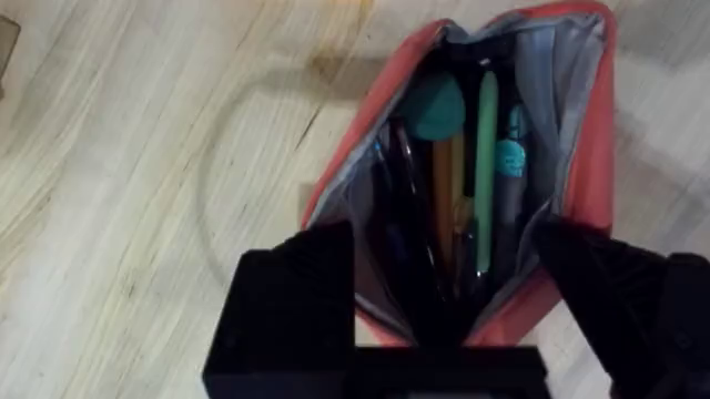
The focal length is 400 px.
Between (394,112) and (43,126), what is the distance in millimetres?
245

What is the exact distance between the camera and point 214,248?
0.284 metres

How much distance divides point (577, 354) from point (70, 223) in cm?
36.7

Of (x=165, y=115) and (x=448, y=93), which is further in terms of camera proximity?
(x=165, y=115)

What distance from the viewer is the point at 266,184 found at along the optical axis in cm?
27.5

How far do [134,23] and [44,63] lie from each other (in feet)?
0.230

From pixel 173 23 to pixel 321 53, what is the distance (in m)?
0.100

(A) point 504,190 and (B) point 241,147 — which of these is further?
(B) point 241,147

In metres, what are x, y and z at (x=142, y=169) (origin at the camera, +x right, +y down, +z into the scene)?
(-0.145, -0.024, 0.280)

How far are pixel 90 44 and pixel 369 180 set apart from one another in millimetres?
215

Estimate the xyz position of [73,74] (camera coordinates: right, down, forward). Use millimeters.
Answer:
(-190, -88, 275)

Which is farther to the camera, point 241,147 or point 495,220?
point 241,147

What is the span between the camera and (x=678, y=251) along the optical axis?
26.2 centimetres

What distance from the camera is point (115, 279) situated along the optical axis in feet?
0.959

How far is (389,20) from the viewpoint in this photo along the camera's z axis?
256 mm

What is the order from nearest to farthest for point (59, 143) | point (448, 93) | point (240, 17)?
point (448, 93)
point (240, 17)
point (59, 143)

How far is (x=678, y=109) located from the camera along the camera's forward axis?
0.251 metres

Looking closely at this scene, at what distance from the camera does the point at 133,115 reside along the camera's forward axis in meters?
0.276

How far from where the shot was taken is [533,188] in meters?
0.231

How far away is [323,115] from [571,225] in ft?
0.524

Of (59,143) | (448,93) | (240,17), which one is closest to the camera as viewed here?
(448,93)

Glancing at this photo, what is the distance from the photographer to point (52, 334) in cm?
30.2

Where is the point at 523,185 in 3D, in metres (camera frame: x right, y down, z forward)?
(0.097, -0.010, 0.229)
